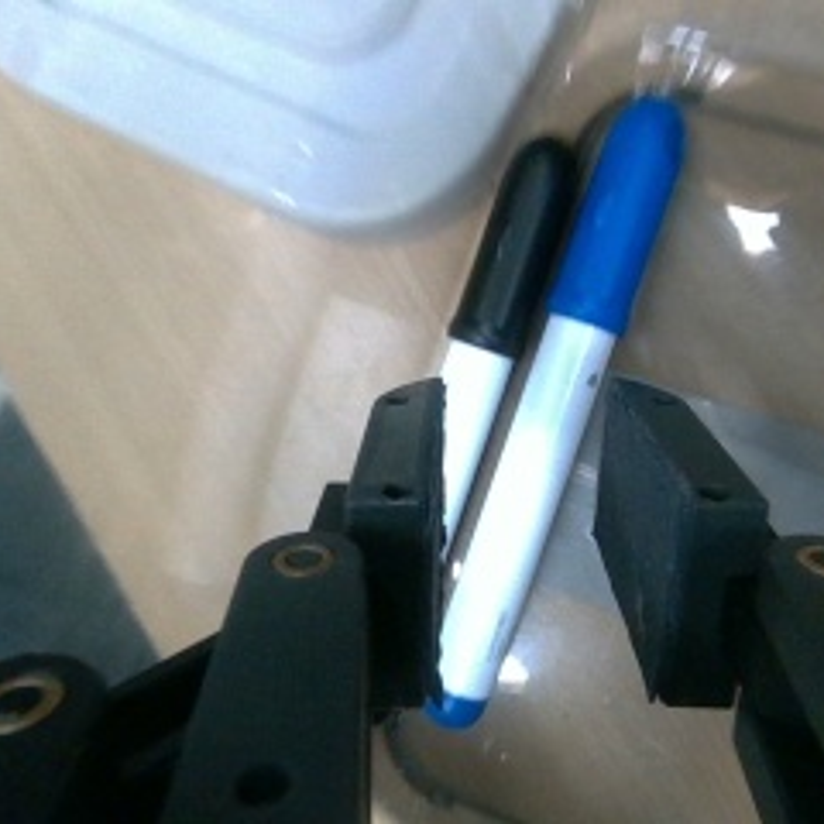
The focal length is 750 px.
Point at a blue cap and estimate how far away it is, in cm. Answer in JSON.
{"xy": [640, 163], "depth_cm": 15.4}
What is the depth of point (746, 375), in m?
0.160
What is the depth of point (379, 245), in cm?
18.4
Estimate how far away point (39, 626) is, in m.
0.213
